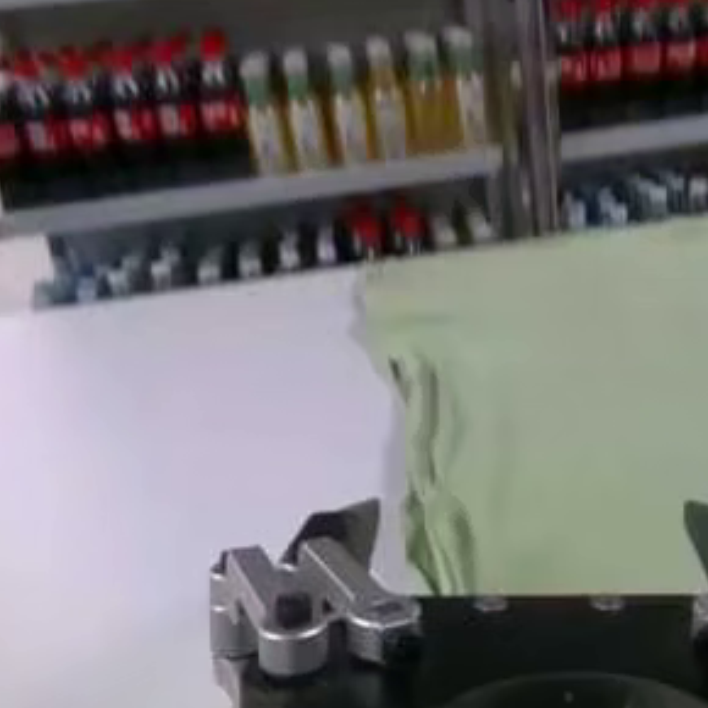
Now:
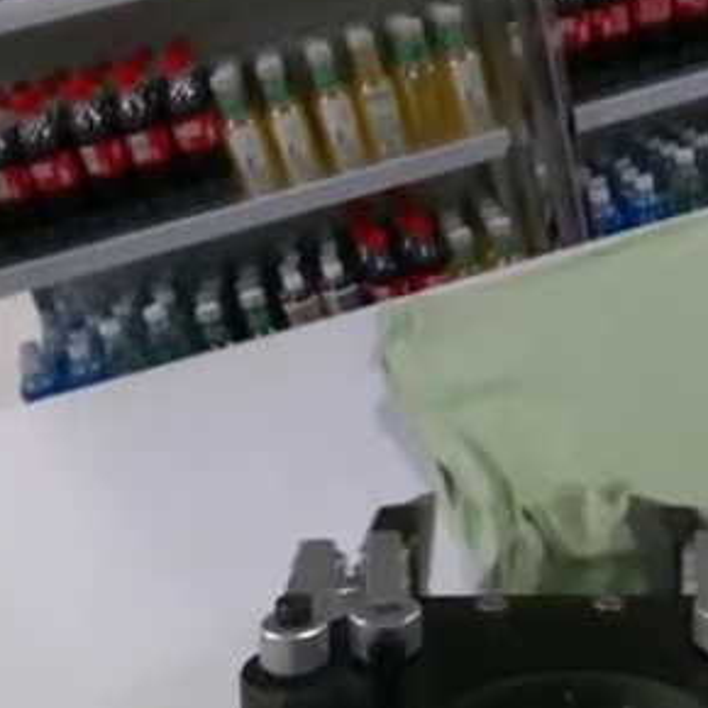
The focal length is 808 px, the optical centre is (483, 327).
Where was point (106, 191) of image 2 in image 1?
[134, 154]
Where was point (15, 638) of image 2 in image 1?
[57, 436]
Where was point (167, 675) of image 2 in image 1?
[165, 461]
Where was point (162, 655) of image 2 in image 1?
[162, 451]
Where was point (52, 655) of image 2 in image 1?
[84, 447]
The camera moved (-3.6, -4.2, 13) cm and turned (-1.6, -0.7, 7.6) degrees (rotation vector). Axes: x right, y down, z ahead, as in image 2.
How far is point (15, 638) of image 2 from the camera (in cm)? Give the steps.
In image 1: (57, 436)
Lens distortion: small
Without the rotation = (57, 436) rotated by (1.6, 0.7, -7.6) degrees = (88, 467)
Disparity in y = 467 - 638 = -171 px
Pixels from centre = 467 - 327 = 140 px
Depth = (focal length * move down - pixels from centre * move ahead) / disparity = (808 * (-4.2) - 140 * 13) / (-171) = (-3393.6 - 1820) / (-171) = -5213.6 / (-171) = 30.5 cm
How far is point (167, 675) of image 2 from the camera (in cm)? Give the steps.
In image 1: (165, 461)
Lens distortion: small
Without the rotation = (165, 461) rotated by (1.6, 0.7, -7.6) degrees = (197, 477)
Disparity in y = 477 - 675 = -198 px
Pixels from centre = 477 - 327 = 150 px
Depth = (focal length * move down - pixels from centre * move ahead) / disparity = (808 * (-4.2) - 150 * 13) / (-198) = (-3393.6 - 1950) / (-198) = -5343.6 / (-198) = 27.0 cm
